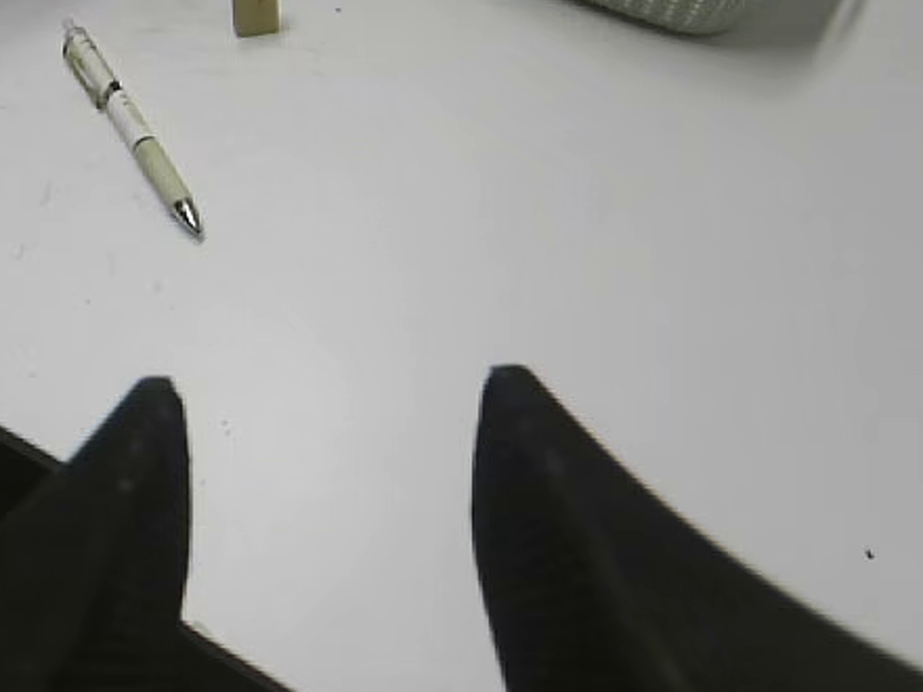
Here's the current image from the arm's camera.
Q: Where's the white pen at <135, 126> relative to the claw, left or right?
A: left B: right
A: A
Q: What's the z-distance of the white pen at <135, 126> from the camera?
A: 45.1 cm B: 90.4 cm
A: A
